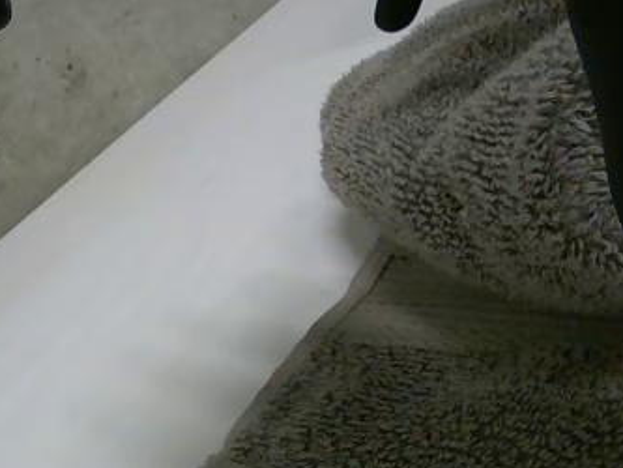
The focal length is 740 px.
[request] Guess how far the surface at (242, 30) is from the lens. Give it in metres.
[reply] 0.769 m
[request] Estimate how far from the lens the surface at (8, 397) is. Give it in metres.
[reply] 0.338 m
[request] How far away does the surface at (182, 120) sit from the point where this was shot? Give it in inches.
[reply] 23.4 in
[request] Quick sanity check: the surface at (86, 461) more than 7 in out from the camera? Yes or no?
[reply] yes
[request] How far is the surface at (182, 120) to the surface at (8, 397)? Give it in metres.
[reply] 0.309 m
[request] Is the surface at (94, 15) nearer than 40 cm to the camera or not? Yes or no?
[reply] no
